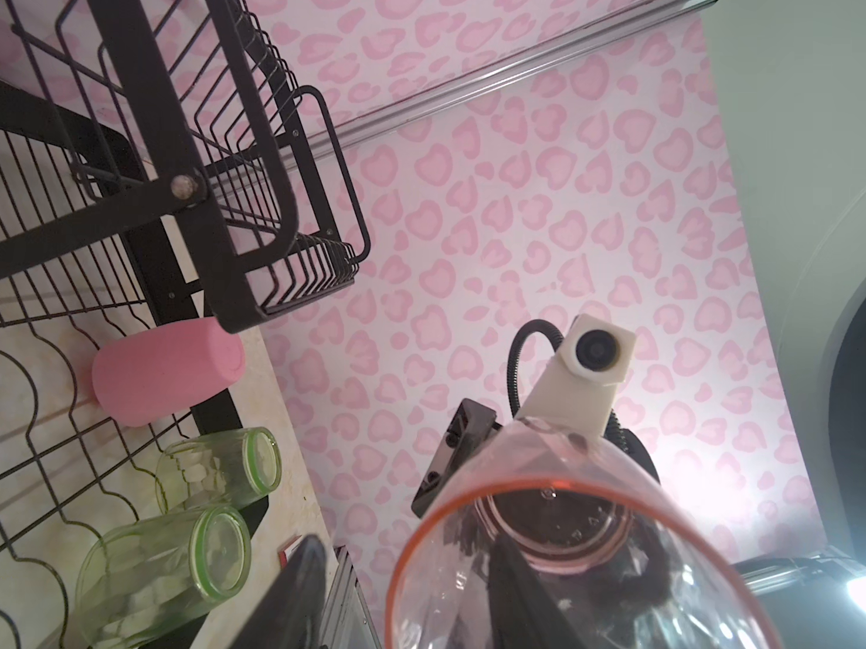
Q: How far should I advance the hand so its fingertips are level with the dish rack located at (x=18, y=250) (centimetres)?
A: 8.9 cm.
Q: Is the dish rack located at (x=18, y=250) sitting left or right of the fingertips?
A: Left.
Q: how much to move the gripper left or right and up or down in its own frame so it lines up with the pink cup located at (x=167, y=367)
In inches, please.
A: Left 7.7 in and down 3.4 in.
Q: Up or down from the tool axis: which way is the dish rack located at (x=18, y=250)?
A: Up.
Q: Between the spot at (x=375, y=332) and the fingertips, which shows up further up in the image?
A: The spot at (x=375, y=332).
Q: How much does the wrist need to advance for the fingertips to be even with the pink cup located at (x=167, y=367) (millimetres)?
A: 226 mm.
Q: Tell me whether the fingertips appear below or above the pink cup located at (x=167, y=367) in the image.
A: Below.
